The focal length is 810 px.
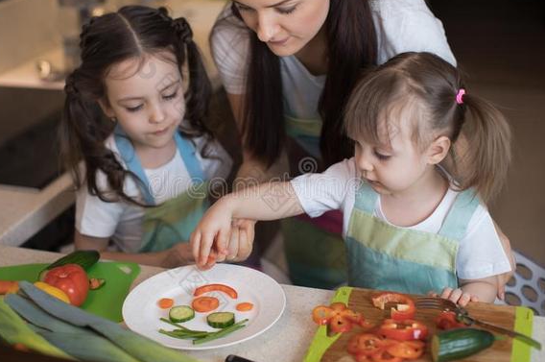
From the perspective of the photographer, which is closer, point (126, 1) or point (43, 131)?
point (43, 131)

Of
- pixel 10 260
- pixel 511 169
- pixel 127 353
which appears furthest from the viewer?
pixel 511 169

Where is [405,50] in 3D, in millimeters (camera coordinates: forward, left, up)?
(1376, -226, 222)

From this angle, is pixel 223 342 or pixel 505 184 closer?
pixel 223 342

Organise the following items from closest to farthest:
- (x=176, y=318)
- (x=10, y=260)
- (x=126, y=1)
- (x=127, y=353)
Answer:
(x=127, y=353) < (x=176, y=318) < (x=10, y=260) < (x=126, y=1)

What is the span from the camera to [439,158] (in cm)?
130

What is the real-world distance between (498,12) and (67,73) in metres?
1.59

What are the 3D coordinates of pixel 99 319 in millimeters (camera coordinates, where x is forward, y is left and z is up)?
(1046, 225, -179)

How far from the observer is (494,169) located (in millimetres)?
1333

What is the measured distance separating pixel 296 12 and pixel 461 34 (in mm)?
1600

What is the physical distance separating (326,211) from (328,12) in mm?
386

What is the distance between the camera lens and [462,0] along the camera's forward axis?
290 cm

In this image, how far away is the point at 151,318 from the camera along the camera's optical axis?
116 centimetres

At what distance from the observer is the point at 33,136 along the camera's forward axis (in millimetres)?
1905

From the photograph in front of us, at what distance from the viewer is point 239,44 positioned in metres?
1.60

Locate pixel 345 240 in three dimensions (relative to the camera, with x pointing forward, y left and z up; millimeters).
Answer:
(1436, -130, -106)

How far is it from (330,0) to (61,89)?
38.4 inches

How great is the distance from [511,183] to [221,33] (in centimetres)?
109

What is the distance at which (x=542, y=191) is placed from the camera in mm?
2263

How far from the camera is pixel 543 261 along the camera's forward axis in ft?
6.17

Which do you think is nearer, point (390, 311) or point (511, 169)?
point (390, 311)

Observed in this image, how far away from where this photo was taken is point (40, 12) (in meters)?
2.30

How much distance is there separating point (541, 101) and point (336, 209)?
1.14 metres
